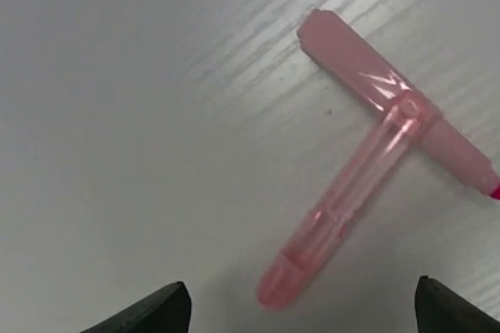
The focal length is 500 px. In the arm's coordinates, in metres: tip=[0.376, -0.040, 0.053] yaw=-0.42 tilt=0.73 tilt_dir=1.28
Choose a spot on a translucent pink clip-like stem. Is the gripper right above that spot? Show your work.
Translucent pink clip-like stem: at (326, 224)
Spot straight below the gripper: (312, 273)
Gap right in the picture ≈ 0.004 m
Gap up in the picture ≈ 0.017 m
Picture right, in the arm's axes = (cos(yaw), sin(yaw)) = (cos(-0.42), sin(-0.42)) = (0.913, -0.408)
Picture up, in the arm's axes = (-sin(yaw), cos(yaw)) = (0.408, 0.913)
Move = gap right × picture right + gap up × picture up = 0.004 × (0.913, -0.408) + 0.017 × (0.408, 0.913) = (0.011, 0.014) m
Goal = tip + move = (0.376, -0.040) + (0.011, 0.014) = (0.387, -0.026) m
Length of the move = √(0.011² + 0.014²) = 0.018 m
Lined up (within 0.02 m)? 0.018 < 0.02, so yes
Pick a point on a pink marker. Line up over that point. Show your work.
Pink marker: at (412, 118)
Spot straight below the gripper: (312, 273)
Gap right in the picture ≈ 0.033 m
Gap up in the picture ≈ 0.052 m
Picture right, in the arm's axes = (cos(yaw), sin(yaw)) = (cos(-0.42), sin(-0.42)) = (0.913, -0.408)
Picture up, in the arm's axes = (-sin(yaw), cos(yaw)) = (0.408, 0.913)
Move = gap right × picture right + gap up × picture up = 0.033 × (0.913, -0.408) + 0.052 × (0.408, 0.913) = (0.051, 0.034) m
Goal = tip + move = (0.376, -0.040) + (0.051, 0.034) = (0.427, -0.006) m
Length of the move = √(0.051² + 0.034²) = 0.061 m
Lined up to begin with (within 0.02 m)? 0.061 ≥ 0.02, so no
